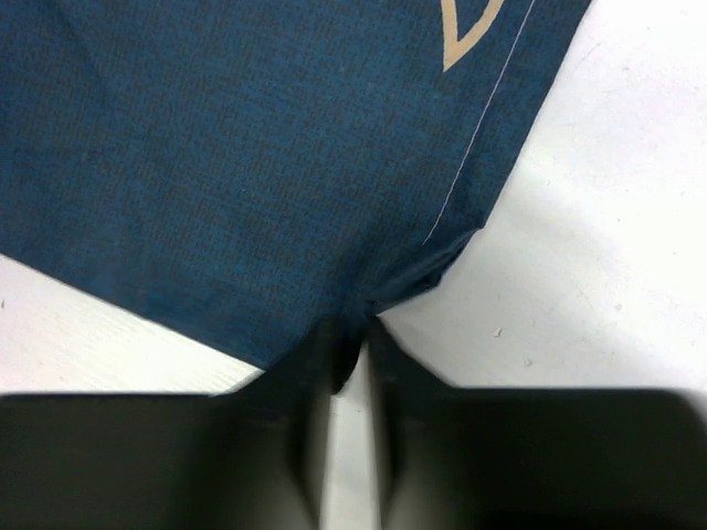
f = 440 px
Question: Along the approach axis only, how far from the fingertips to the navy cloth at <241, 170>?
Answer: 51 mm

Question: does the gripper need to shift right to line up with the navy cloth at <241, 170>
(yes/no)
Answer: no

